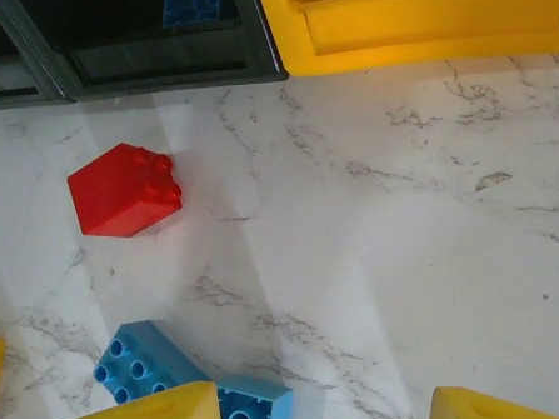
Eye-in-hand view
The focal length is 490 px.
How far is pixel (143,258) from me, looking through this camera in cm?
26.9
What's the range from the camera to the yellow bin at (447,23) in cm?
17.3
How long would a straight line from the yellow bin at (447,23) to the loose red brick at (123,188) be in cm?
15.9
From the camera, how far is the loose red brick at (123,188) in cm?
23.9
Depth comparison between pixel (199,270) and pixel (324,409): which is farther?
pixel (199,270)
